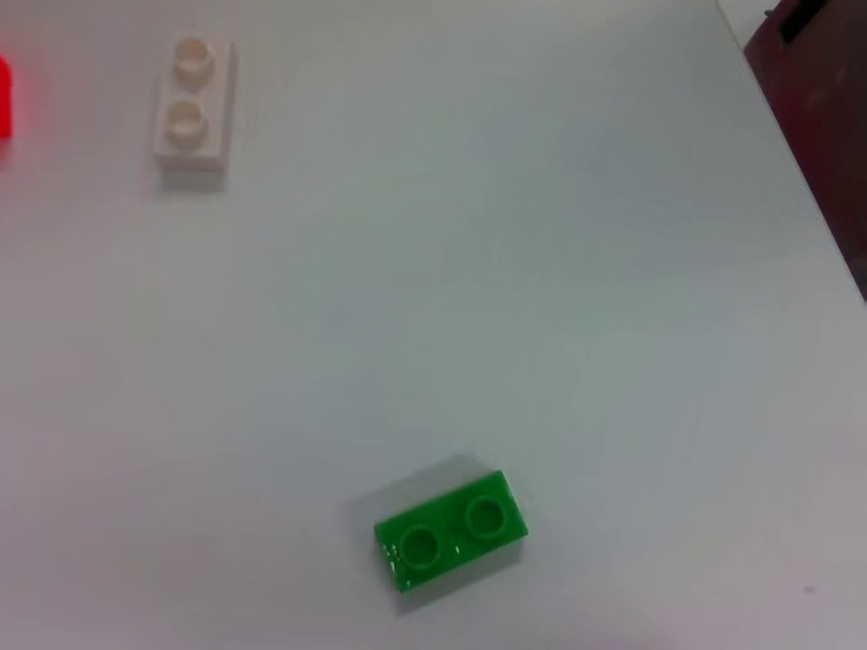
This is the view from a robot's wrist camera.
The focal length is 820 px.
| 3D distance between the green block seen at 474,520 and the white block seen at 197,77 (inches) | 5 |
